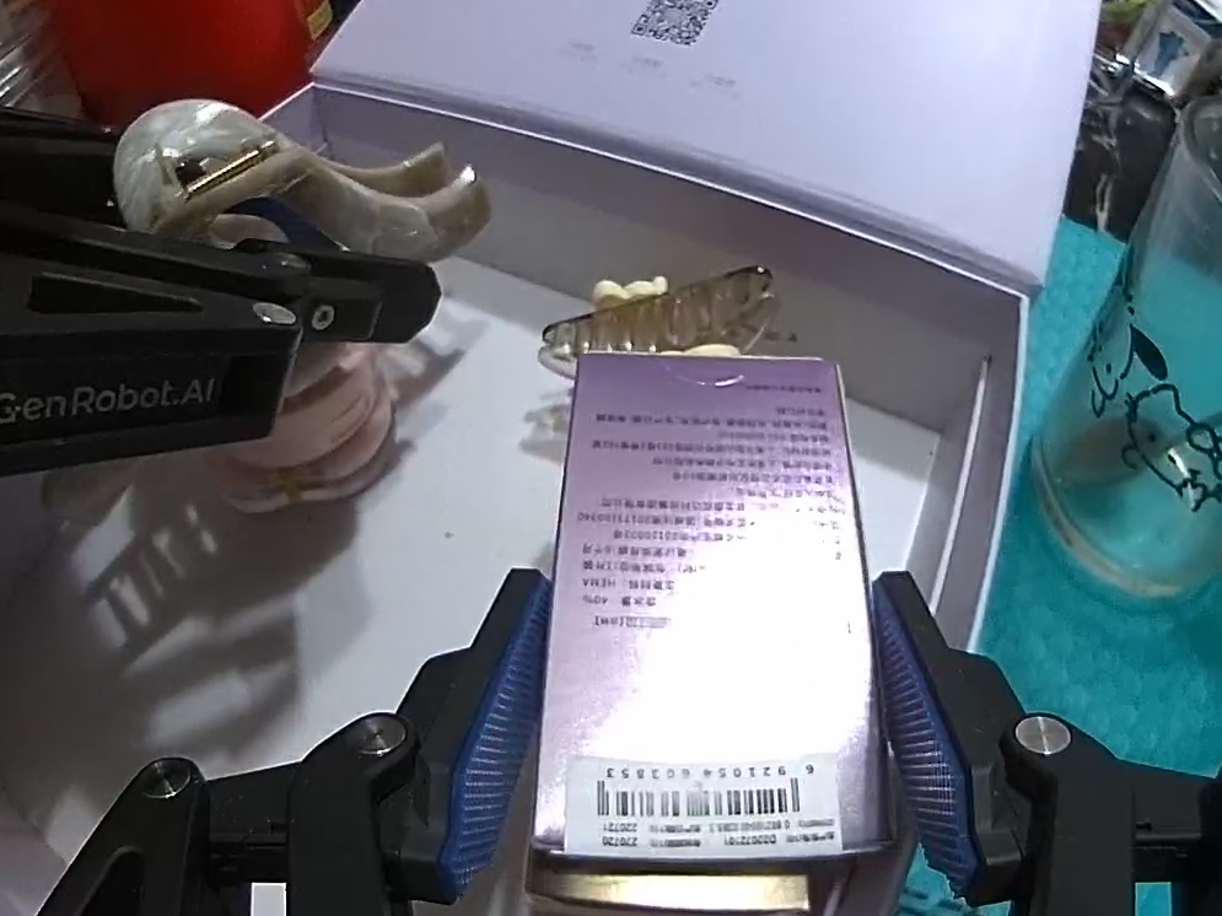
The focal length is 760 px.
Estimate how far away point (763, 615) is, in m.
0.109
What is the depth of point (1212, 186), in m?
0.111
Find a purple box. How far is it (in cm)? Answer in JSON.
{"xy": [710, 704], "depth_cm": 9.9}
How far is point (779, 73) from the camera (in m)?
0.179
